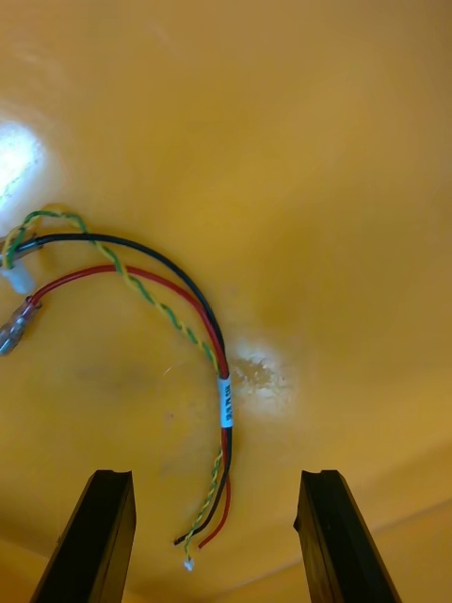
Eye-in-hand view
How far away from the viewer does the surface at (158, 142) sit? No need to be exact.
93 millimetres
the surface at (15, 301) vs the surface at (369, 459), which is further away
The surface at (369, 459)
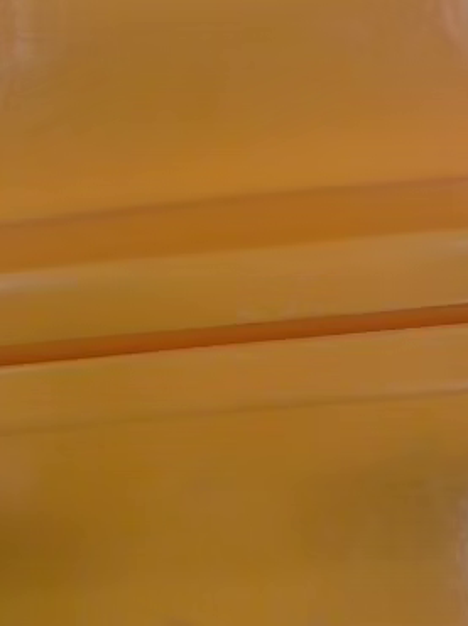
How far away from the viewer does the surface at (2, 307) sit? No need to be exact.
133 millimetres
the surface at (306, 298) vs the surface at (100, 508), which is further away
The surface at (100, 508)
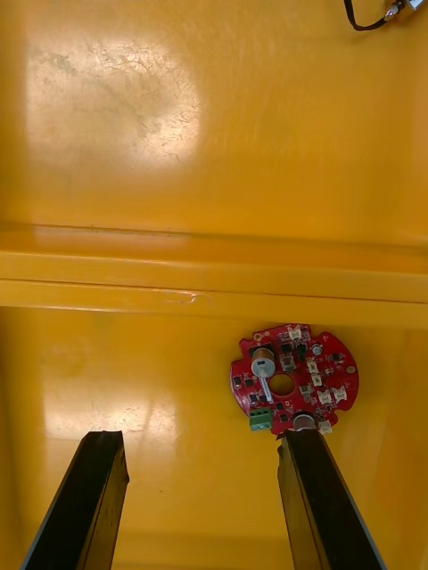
How far away from the viewer does the surface at (78, 92) sit? No need to be exact.
216 millimetres
the surface at (198, 72) vs the surface at (194, 285), which is further away
The surface at (198, 72)
